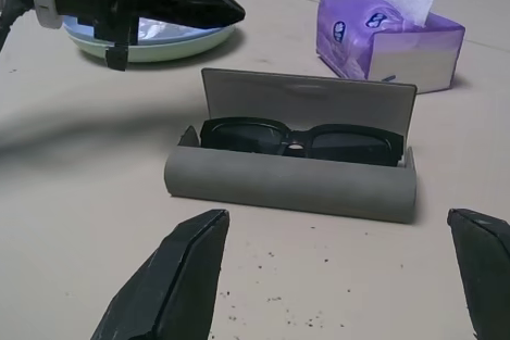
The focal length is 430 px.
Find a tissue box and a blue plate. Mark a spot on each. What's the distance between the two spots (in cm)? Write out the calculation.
Tissue box: at (365, 41), depth ≈ 36.6 cm
Blue plate: at (154, 32), depth ≈ 43.6 cm
Offset in the image plane ≈ 20.6 cm
Depth offset = 43.6 - 36.6 = 7.0 cm
Distance = sqrt(offset in the image plane^2 + depth offset^2) = sqrt(20.6^2 + 7.0^2) = 21.8 cm
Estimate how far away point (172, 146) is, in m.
0.318
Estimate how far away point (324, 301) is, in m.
0.208
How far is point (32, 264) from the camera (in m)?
0.219
